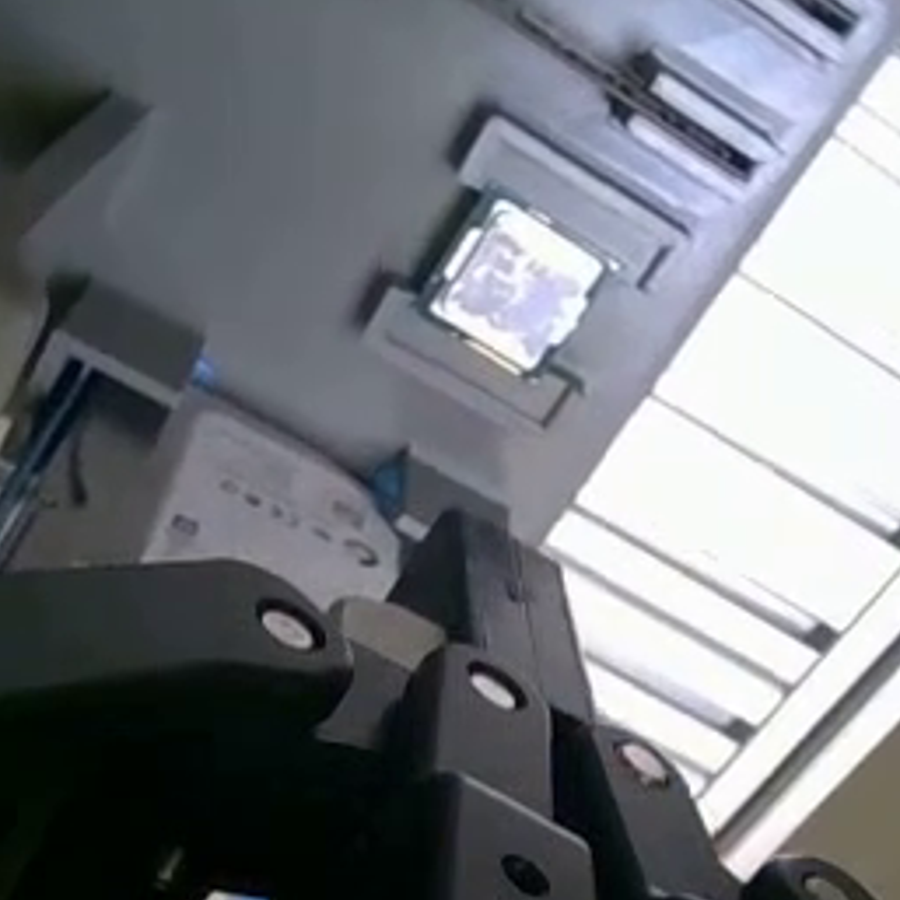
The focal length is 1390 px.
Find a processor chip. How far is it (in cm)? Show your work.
Pixel: (520, 281)
Edges: (456, 249), (574, 324)
Size in the image = sqrt((574 - 456)^2 + (324 - 249)^2) = 140 px
Real size ≈ 3.4 cm
Depth = focal length * real size / size in the image = 1390 * 3.4 / 140 = 33.8 cm
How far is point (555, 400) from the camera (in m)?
0.36
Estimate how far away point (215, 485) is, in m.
0.33
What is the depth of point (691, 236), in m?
0.34
